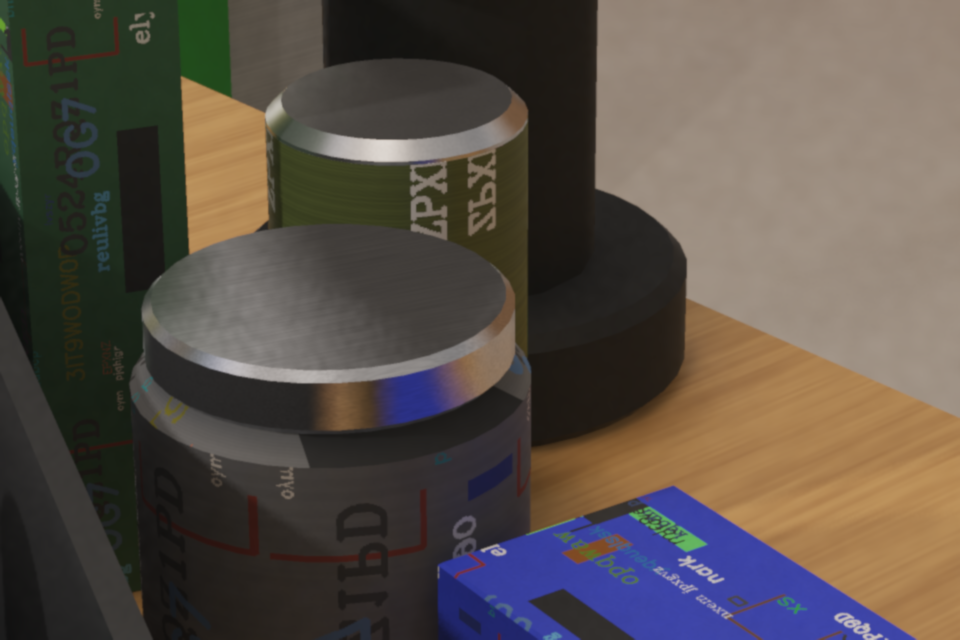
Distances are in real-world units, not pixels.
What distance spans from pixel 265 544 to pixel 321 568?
0.01 metres

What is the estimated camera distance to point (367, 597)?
2.121ft

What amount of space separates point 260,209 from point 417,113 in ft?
0.88

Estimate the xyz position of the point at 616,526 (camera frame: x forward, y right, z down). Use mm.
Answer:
(656, 30, 45)

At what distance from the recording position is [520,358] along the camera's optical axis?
67.5 centimetres

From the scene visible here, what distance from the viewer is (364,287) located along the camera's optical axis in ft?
2.19

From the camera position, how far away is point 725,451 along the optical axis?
85.0cm

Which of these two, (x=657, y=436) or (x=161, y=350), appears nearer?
(x=161, y=350)

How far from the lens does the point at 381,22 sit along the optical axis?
2.719 ft

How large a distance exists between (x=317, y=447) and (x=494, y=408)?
1.66 inches

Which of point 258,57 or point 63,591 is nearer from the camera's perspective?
point 63,591

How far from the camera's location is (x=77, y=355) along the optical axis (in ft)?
2.45

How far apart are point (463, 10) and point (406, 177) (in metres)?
0.10

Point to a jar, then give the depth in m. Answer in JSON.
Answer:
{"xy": [324, 433], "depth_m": 0.635}

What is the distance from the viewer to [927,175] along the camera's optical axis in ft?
9.75

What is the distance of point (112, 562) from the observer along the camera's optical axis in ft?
1.80

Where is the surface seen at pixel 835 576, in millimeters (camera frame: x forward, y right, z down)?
(786, 92, 67)
